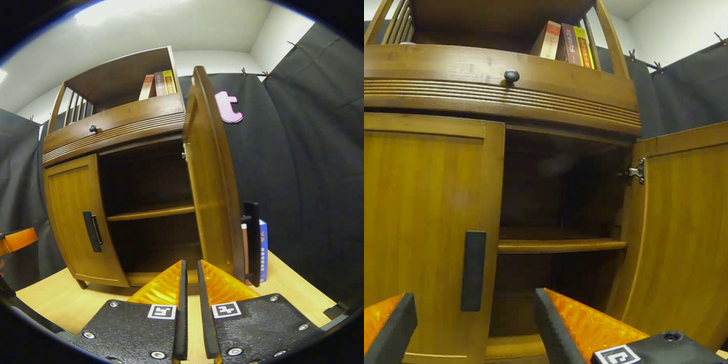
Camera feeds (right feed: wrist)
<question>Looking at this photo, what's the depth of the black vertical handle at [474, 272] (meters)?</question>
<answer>around 0.334 m</answer>
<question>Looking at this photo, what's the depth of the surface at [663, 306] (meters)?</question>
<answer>around 0.350 m</answer>
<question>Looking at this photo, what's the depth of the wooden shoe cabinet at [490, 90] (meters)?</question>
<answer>around 0.390 m</answer>
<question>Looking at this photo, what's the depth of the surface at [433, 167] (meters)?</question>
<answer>around 0.349 m</answer>
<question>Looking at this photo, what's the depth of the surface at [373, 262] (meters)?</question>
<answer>around 0.301 m</answer>
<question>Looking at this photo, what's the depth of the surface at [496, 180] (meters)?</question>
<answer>around 0.386 m</answer>
